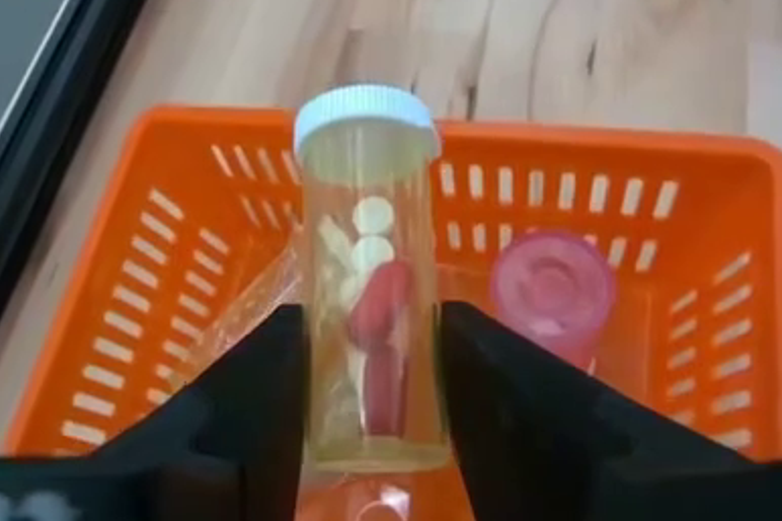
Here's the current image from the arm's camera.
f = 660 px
> Side of the pinkish bottle at (556,282) with respect to the end effector: left or right? Use a full sentence.
To line up with the pinkish bottle at (556,282), the gripper must shift right.
> What is the Euclidean distance from the gripper fingertips to the yellowish pill bottle at (369,254)? Round it. Reply in plain English.
Distance from the fingertips to the yellowish pill bottle at (369,254): 0.02 metres.
> left or right for the orange basket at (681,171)
Use a full sentence.
With respect to the fingers, the orange basket is located on the right.
